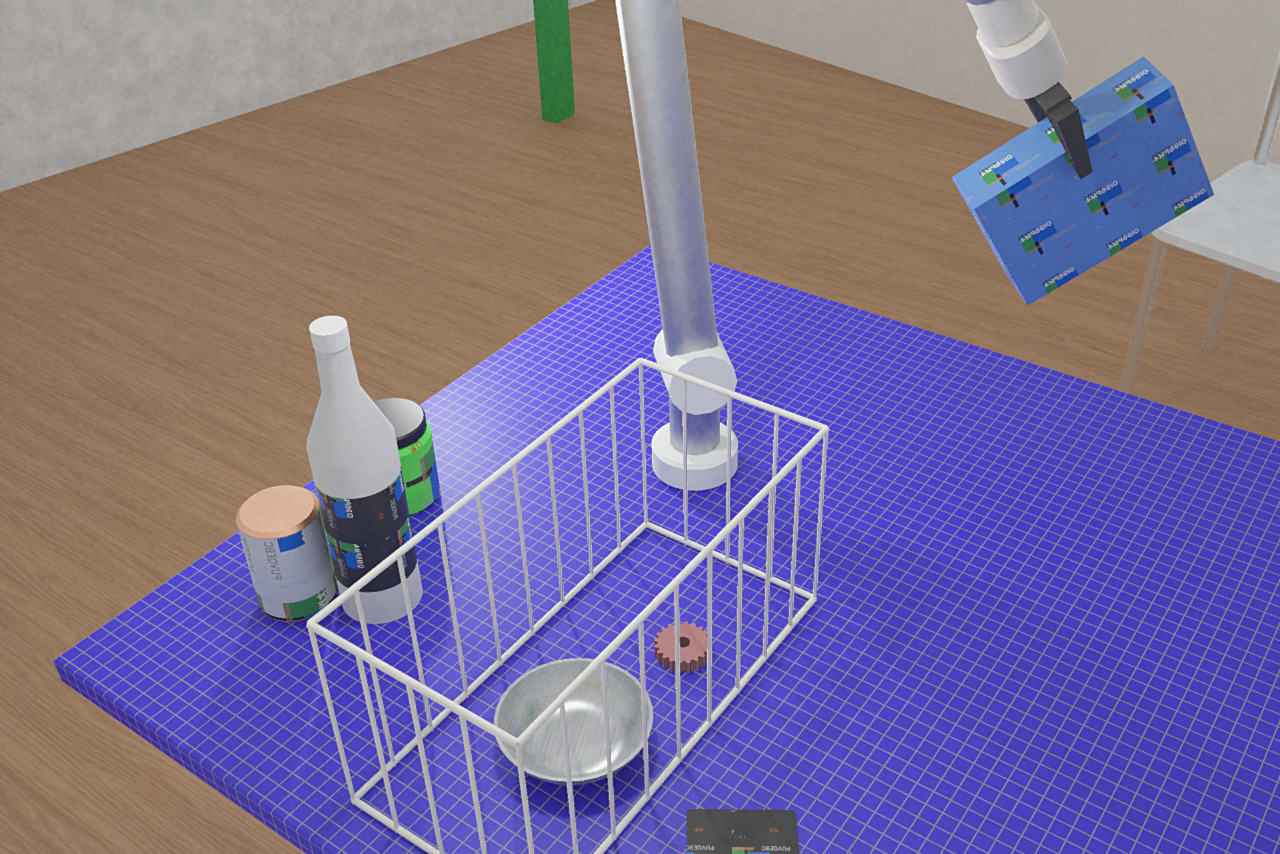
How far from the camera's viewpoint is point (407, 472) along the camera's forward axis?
128.2cm

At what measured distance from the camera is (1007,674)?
44.17 inches

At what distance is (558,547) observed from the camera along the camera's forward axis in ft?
3.814

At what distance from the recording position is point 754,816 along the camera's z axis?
3.311ft

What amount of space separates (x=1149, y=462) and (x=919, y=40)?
3048mm

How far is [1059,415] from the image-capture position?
142.7cm

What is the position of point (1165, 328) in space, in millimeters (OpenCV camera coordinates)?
(1224, -230, 3000)

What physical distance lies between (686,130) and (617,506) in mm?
356

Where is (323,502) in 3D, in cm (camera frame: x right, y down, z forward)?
(-27.6, 6.6, 112.3)

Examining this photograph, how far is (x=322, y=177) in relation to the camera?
12.462 feet

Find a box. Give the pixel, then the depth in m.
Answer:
[1100,207], 1.255 m

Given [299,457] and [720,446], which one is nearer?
[720,446]

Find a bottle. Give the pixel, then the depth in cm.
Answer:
(359, 482), 109.8 cm

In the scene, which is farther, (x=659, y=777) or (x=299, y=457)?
(x=299, y=457)

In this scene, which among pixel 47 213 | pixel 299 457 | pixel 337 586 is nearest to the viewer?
pixel 337 586

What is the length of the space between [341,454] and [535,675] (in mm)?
249

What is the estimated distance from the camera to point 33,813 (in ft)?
6.493

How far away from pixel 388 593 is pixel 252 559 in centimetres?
12.5

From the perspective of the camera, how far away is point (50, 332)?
123.24 inches
